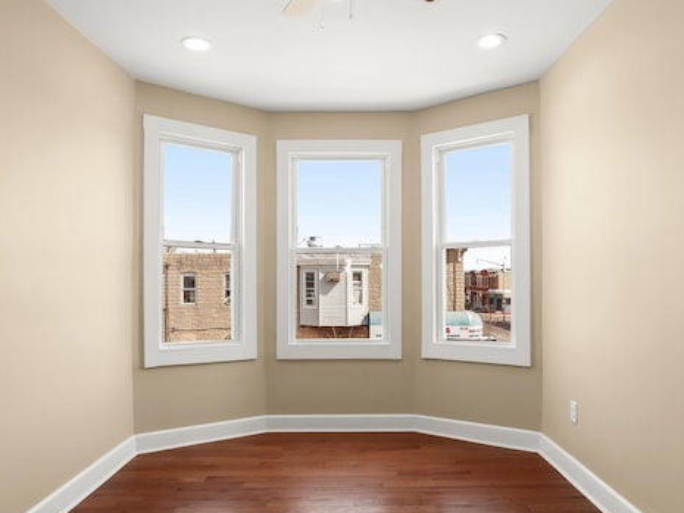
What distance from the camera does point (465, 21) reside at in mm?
2912

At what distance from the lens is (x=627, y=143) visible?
102 inches

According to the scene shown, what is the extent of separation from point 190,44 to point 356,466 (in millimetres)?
2824

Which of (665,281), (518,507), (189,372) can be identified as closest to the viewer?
(665,281)

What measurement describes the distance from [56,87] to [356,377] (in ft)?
9.38

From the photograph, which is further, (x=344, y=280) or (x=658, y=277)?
(x=344, y=280)

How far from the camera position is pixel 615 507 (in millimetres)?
2563

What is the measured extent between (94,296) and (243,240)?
1256mm

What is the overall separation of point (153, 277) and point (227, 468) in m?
1.44

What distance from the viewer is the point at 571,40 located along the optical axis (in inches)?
124

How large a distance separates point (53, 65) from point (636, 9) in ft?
9.66

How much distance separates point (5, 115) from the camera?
2425 millimetres

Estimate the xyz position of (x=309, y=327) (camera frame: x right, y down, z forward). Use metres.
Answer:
(-0.27, 0.59, 4.30)

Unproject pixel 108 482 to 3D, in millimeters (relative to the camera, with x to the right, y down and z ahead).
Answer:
(-1434, 1393, 3140)

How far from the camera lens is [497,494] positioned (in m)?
2.88

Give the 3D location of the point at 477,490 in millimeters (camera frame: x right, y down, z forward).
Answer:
(786, 1358, 2943)

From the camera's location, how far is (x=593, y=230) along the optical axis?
2.94m

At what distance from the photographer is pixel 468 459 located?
3480 millimetres

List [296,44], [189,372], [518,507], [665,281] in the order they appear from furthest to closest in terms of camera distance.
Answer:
[189,372] > [296,44] > [518,507] > [665,281]

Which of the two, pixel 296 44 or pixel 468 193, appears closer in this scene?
pixel 296 44

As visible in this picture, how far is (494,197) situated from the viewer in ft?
13.1

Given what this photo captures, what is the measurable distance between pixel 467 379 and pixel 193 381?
208 cm
